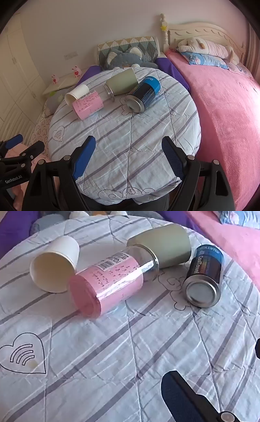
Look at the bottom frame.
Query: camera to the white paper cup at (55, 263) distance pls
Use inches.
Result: around 11.3 in
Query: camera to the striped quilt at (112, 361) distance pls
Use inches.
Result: around 10.2 in
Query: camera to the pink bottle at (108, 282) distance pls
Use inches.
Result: around 10.4 in
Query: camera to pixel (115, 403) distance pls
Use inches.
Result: around 8.9 in
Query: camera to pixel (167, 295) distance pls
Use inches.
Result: around 13.7 in
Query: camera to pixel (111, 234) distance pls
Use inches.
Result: around 17.8 in
